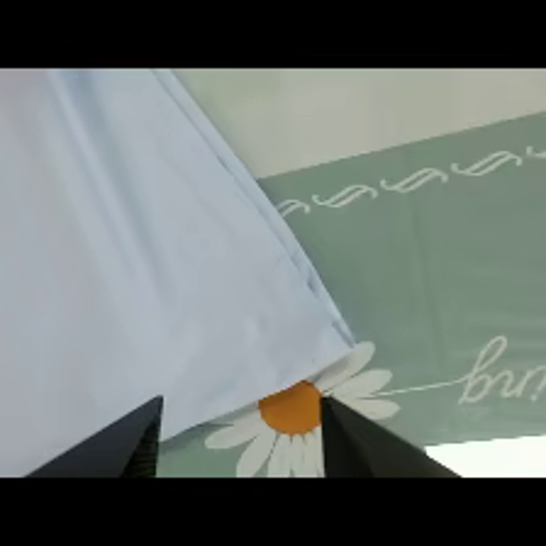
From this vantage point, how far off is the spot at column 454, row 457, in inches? 13.0 in
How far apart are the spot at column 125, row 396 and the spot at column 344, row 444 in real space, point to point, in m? 0.206 m
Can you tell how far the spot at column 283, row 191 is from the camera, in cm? 30.1 cm
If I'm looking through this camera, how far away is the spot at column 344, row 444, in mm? 167 mm
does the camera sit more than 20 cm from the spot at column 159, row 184 Yep
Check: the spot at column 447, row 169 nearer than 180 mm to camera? Nope
